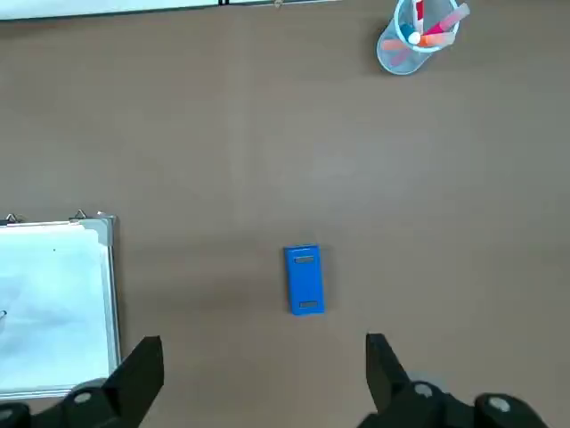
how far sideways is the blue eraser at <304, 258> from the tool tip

Close to 3.5 cm right.

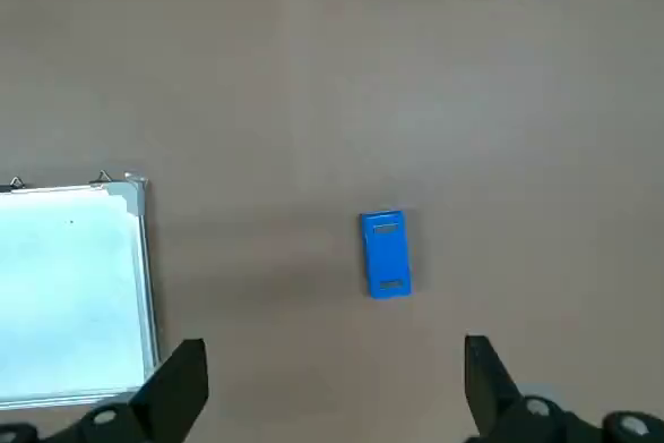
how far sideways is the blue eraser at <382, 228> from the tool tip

Close to 3.1 cm right.

